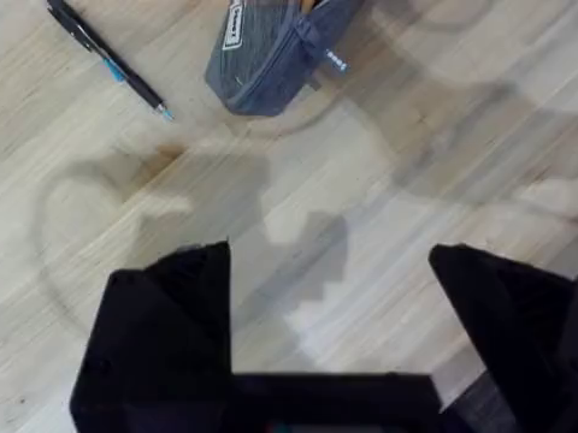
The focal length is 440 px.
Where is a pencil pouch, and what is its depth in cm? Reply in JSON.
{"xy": [276, 42], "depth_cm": 31.1}
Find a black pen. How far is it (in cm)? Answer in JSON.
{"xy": [72, 23], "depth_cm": 36.4}
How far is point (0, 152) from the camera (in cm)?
36.9
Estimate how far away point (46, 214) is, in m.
0.376
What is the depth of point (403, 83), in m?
0.419
